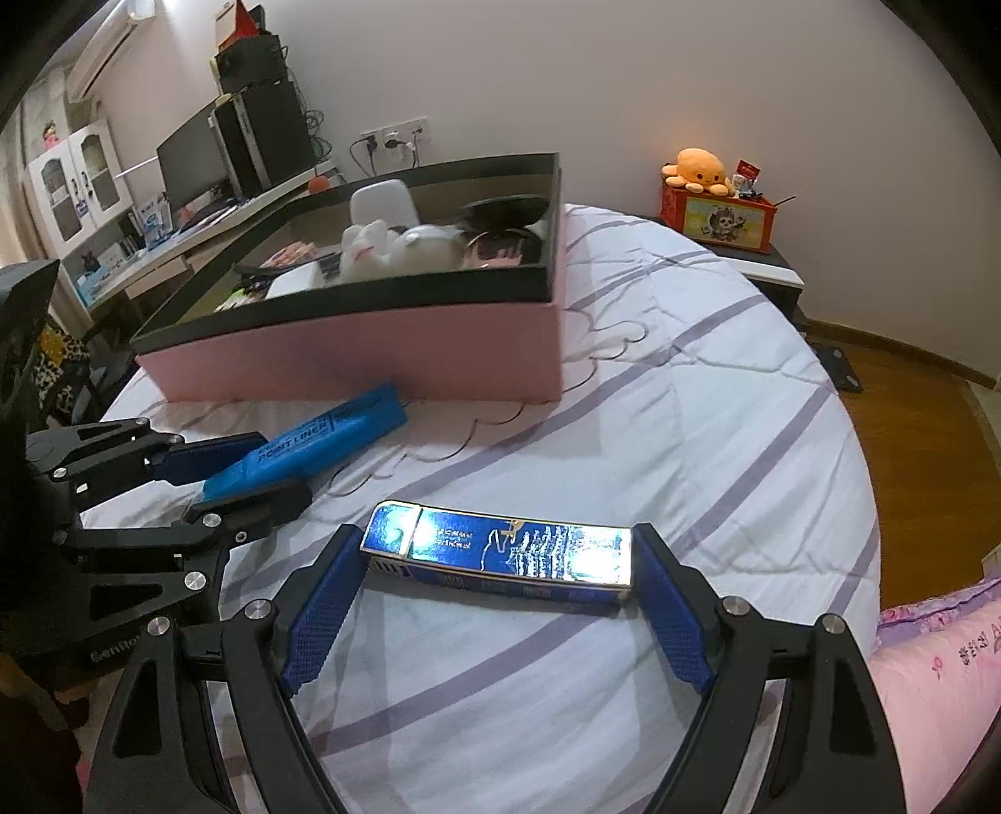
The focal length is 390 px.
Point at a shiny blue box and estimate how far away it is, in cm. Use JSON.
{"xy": [425, 543], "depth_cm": 10.6}
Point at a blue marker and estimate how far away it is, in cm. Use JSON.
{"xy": [307, 450], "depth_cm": 14.2}
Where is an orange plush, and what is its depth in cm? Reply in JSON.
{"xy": [696, 171], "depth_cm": 74.7}
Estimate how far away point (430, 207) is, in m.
0.303
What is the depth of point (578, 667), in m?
0.088
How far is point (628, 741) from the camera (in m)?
0.071
